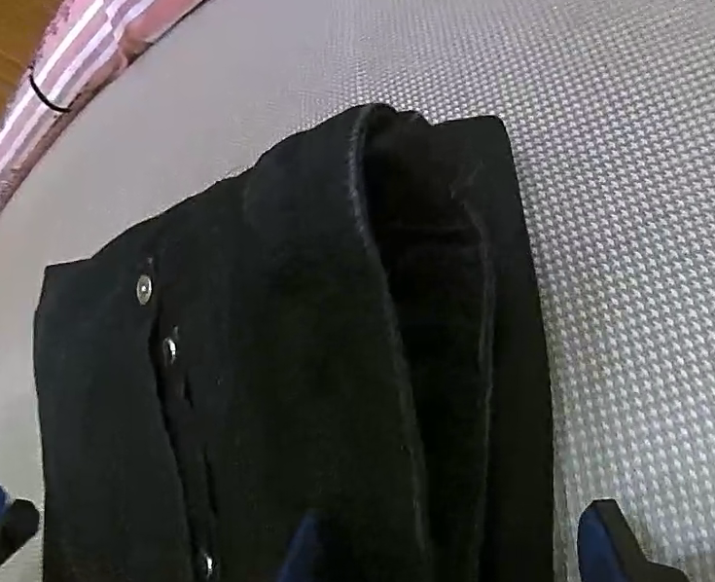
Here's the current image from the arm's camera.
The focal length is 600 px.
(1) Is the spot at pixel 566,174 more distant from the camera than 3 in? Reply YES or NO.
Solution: YES.
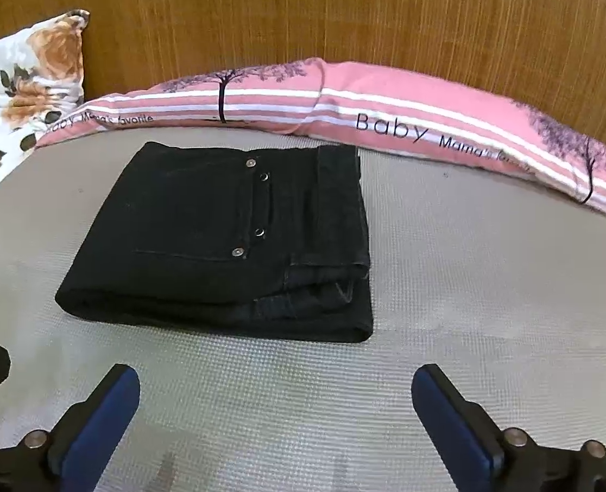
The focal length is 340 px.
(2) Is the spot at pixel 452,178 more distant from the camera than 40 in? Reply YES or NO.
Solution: NO.
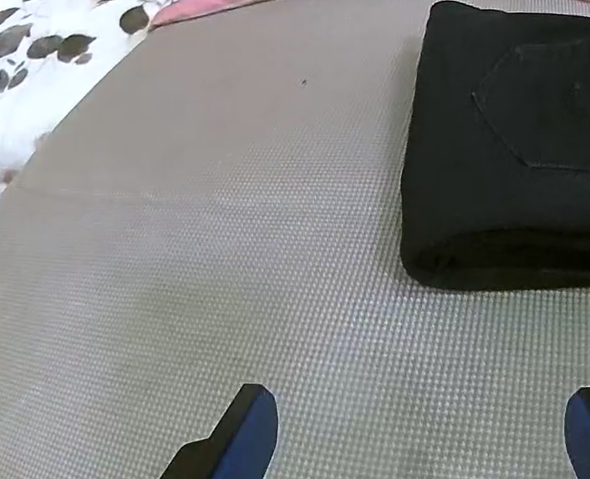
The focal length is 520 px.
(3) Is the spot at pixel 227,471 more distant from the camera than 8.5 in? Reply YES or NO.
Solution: NO.
